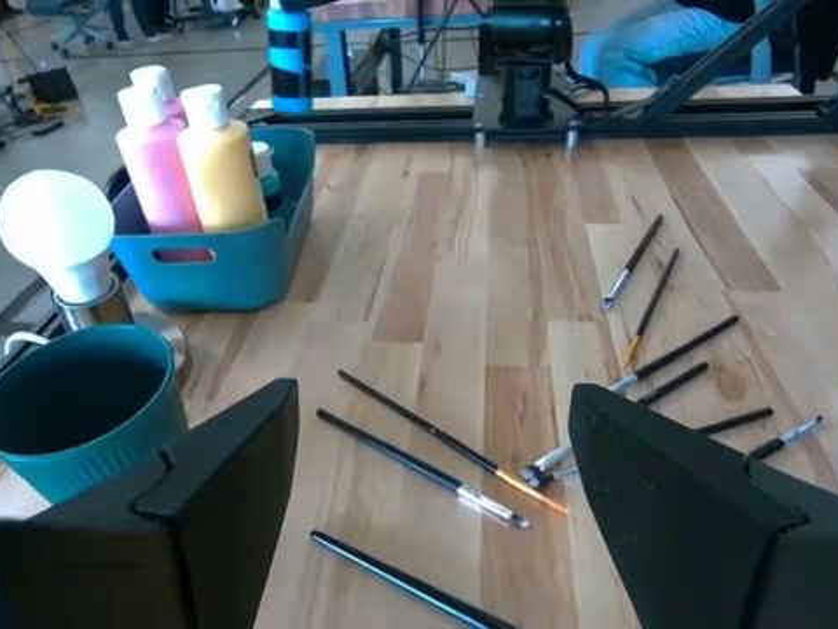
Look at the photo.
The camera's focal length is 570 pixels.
fingertips → the blue bin located at (227, 262):
335 millimeters.
